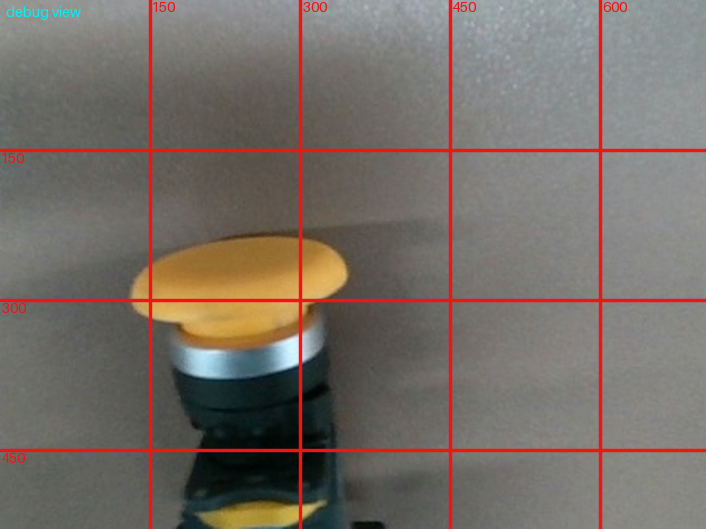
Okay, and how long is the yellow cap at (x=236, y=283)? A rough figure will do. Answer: 4 cm
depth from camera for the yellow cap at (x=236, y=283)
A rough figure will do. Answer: 12 cm
